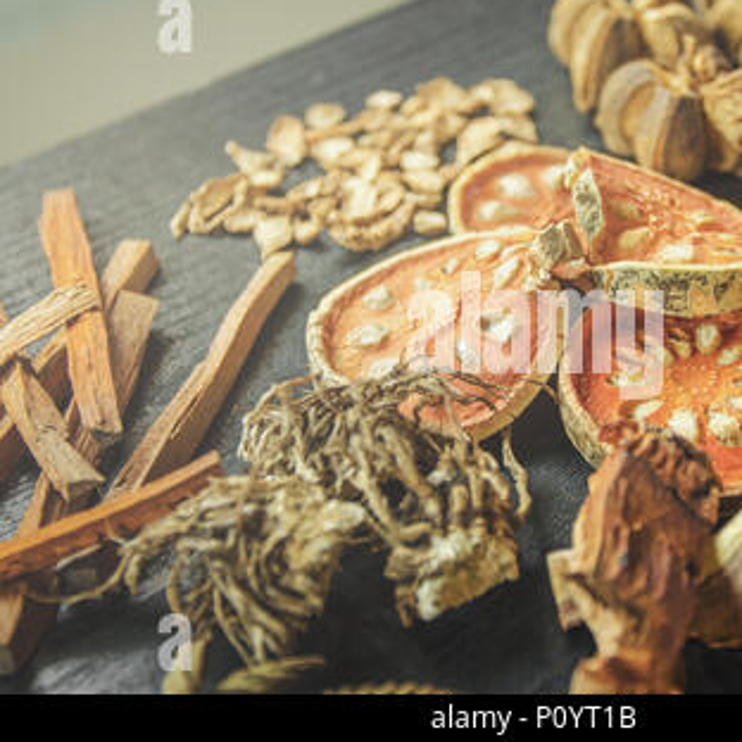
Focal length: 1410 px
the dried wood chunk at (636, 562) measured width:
2.6 cm
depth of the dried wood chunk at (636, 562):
25.2 cm
